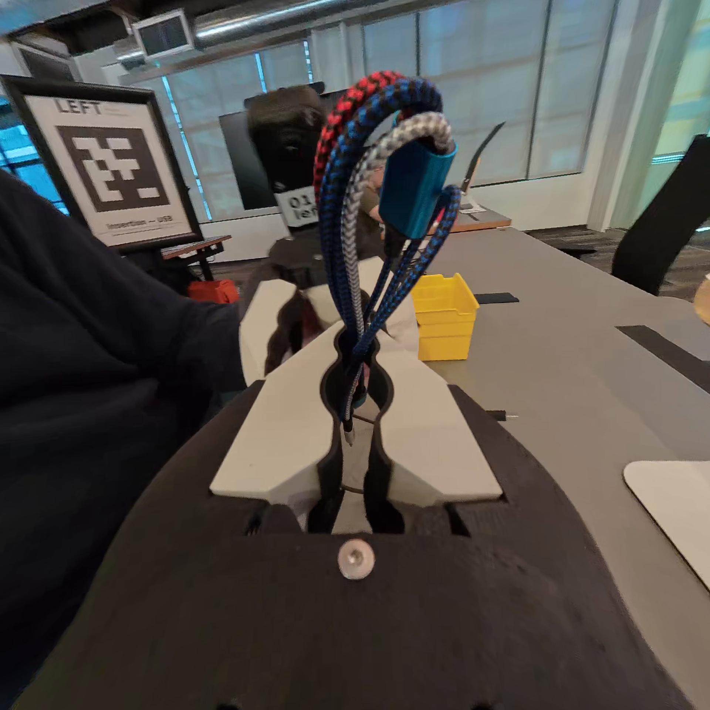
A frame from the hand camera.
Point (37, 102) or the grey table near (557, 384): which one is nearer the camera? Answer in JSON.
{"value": "grey table near (557, 384)"}
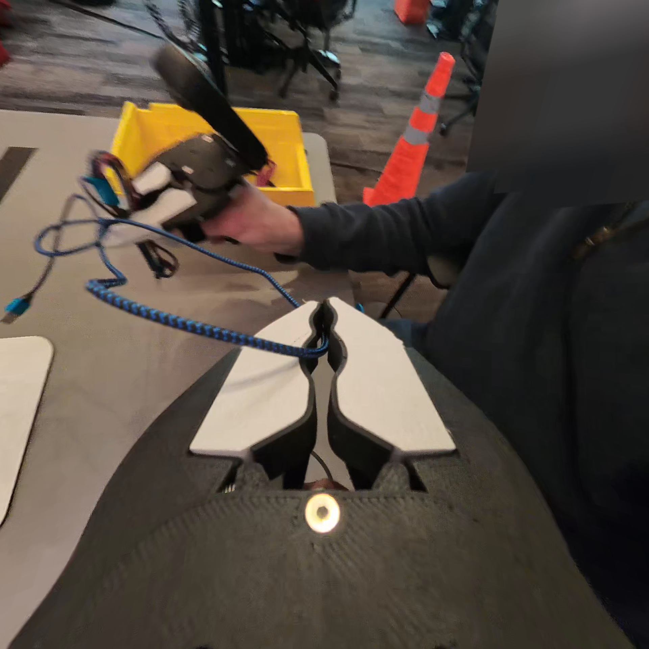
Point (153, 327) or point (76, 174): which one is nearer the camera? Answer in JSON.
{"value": "point (153, 327)"}
